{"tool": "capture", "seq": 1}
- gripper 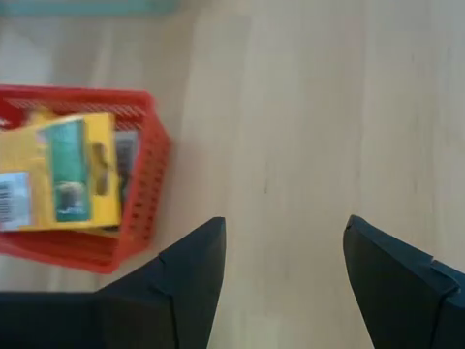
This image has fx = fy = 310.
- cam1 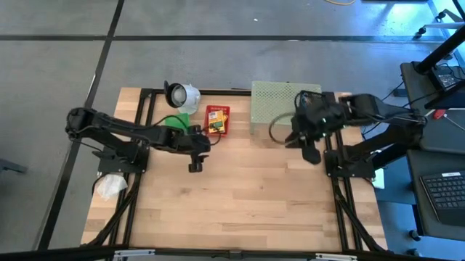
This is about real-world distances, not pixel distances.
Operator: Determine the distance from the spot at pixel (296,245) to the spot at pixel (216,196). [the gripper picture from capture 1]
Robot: roughly 0.069 meters
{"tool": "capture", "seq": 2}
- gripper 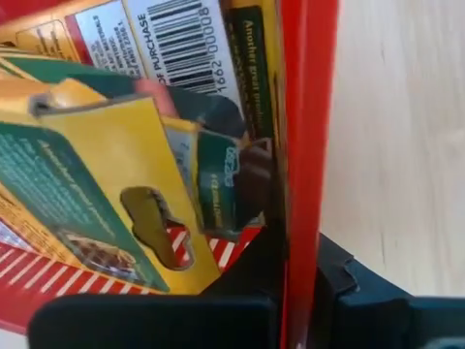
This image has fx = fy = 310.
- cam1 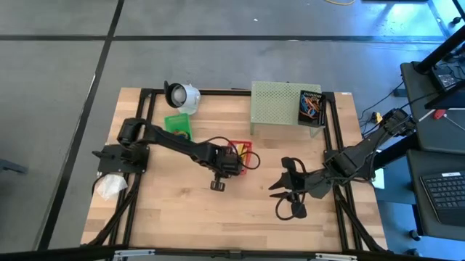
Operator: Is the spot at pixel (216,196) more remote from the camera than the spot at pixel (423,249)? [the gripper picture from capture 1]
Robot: yes
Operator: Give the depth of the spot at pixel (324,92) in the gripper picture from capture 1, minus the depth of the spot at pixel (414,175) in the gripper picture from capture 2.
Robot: 0.100 meters
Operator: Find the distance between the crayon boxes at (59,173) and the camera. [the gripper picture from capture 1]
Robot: roughly 0.209 meters
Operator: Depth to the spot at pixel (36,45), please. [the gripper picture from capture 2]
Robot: roughly 0.115 meters
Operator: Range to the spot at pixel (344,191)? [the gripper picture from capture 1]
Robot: roughly 0.213 meters
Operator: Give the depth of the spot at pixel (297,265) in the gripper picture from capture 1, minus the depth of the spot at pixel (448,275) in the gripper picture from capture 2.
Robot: 0.080 meters
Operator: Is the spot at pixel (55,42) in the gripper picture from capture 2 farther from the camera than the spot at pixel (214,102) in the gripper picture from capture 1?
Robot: no
